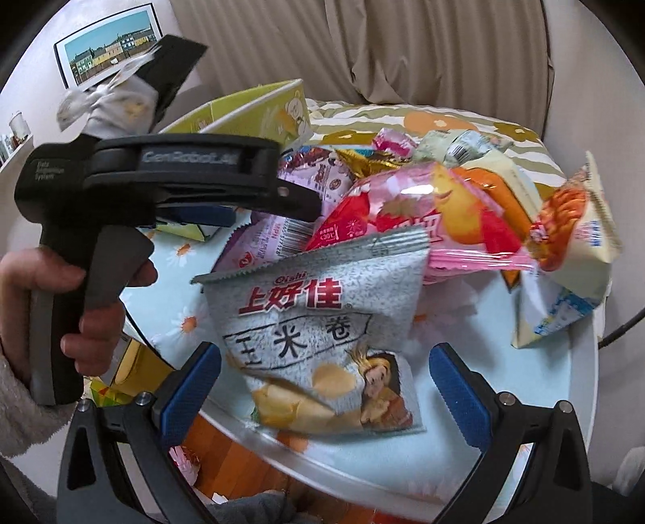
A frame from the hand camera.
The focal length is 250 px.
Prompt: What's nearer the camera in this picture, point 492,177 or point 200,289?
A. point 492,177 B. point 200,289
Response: A. point 492,177

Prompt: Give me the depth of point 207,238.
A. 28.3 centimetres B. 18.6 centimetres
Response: A. 28.3 centimetres

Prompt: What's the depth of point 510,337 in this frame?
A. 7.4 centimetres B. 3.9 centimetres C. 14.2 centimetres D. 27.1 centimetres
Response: C. 14.2 centimetres

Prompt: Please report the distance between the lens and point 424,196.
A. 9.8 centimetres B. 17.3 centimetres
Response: A. 9.8 centimetres

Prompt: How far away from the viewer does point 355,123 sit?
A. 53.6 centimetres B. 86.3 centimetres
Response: B. 86.3 centimetres

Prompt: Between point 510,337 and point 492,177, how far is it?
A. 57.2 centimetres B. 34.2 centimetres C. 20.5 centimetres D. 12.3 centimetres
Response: D. 12.3 centimetres

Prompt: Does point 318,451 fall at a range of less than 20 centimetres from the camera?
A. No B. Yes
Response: B. Yes

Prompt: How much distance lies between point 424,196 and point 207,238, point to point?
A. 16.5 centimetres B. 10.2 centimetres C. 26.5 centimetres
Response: C. 26.5 centimetres

